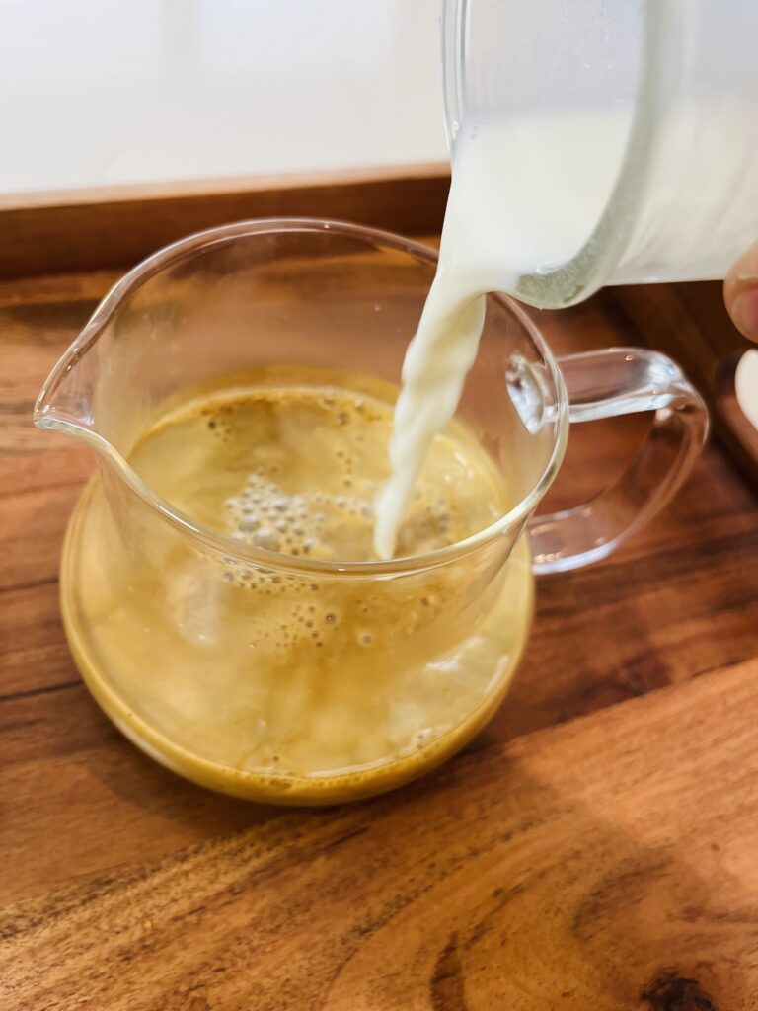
Which lies at the greater depth: the glass pitcher rim located at (264, 553) or the glass mug handle located at (644, 471)?
a: the glass pitcher rim
b: the glass mug handle
b

How far does the beige drink lie from the point of view of this shot?
a: 31.3 cm
b: 62.9 cm
a

How far do you reckon the glass mug located at (342, 619) is from the glass pitcher rim located at (264, 553)?
a: 6.1 cm
b: 3.5 cm
b

Tell me the distance from the viewpoint to pixel (548, 193).
a: 48.6 cm
b: 28.2 cm
b

Give me the depth of pixel (731, 824).
a: 9.6 cm
b: 33.2 cm
c: 5.2 cm
d: 17.9 cm
b

